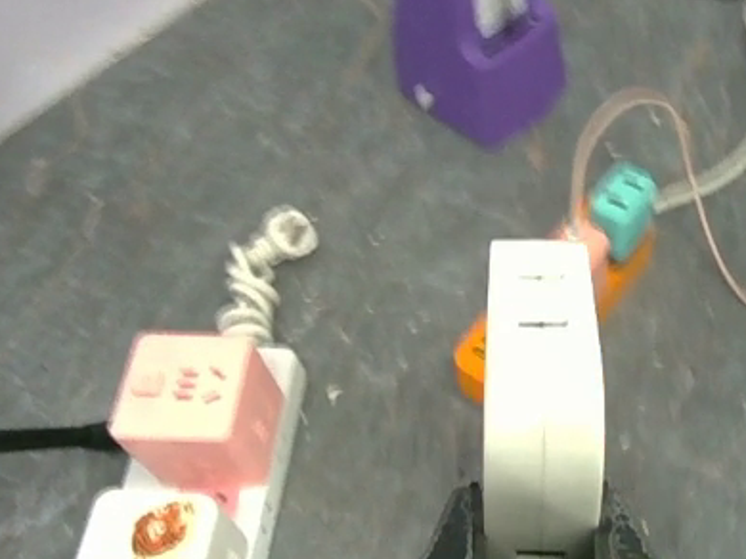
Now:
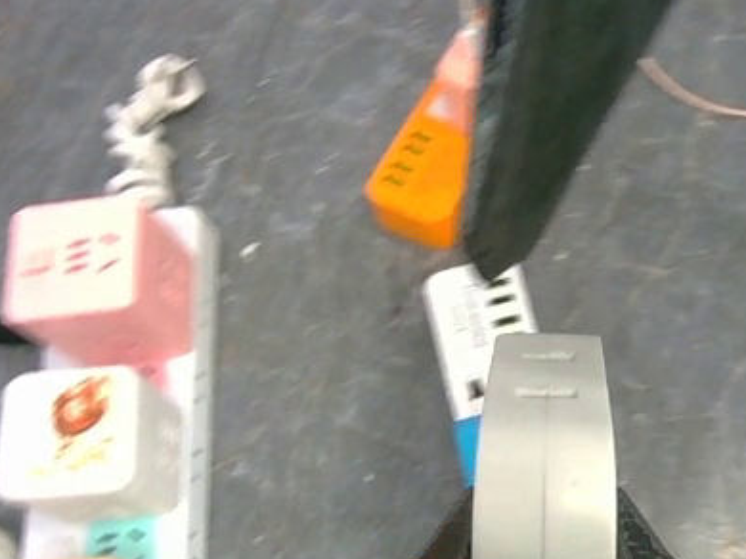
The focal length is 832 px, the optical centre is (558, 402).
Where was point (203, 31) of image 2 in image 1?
[328, 191]
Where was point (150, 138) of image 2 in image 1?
[264, 281]
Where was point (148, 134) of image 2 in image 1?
[263, 277]
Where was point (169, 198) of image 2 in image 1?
[269, 336]
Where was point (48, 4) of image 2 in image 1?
[197, 149]
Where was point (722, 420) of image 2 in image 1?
out of view
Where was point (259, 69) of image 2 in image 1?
[372, 232]
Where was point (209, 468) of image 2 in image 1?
out of view
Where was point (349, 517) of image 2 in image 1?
out of view
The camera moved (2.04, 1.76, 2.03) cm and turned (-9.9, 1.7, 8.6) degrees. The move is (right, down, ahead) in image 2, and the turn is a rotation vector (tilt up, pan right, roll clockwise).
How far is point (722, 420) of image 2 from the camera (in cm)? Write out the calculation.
Same point in image 1: out of view, so can't triangulate
Depth by eye ≈ 43.3 cm
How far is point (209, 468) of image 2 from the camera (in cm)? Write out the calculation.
Same point in image 1: out of view, so can't triangulate
Depth by eye ≈ 42.8 cm
